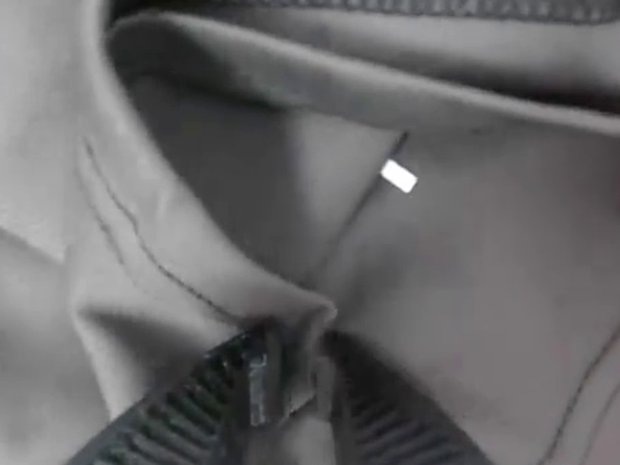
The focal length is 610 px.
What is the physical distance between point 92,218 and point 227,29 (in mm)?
45

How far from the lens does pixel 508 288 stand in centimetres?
12.9

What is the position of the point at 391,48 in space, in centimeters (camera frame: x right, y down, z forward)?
(1.5, -3.3, 11.0)

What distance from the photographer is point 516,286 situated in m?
0.13

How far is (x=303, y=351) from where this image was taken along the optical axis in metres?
0.13

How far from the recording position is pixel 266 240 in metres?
0.12

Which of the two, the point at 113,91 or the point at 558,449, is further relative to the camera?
the point at 558,449

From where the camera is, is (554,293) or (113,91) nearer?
(113,91)

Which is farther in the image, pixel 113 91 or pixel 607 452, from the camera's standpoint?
pixel 607 452

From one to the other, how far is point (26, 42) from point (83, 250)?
3.9 cm

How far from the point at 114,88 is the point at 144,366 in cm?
5.5

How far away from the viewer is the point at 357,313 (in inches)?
5.10

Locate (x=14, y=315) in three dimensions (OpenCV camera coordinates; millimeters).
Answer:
(-60, 17, 125)

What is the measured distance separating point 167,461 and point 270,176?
57mm

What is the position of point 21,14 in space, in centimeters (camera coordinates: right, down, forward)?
(-5.0, -3.8, 10.9)

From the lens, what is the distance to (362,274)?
0.421 ft

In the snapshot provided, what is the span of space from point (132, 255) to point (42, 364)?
0.03m

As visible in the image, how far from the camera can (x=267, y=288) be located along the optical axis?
0.398 ft

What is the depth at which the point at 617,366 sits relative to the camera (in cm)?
12.9

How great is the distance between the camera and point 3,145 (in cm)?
11.5
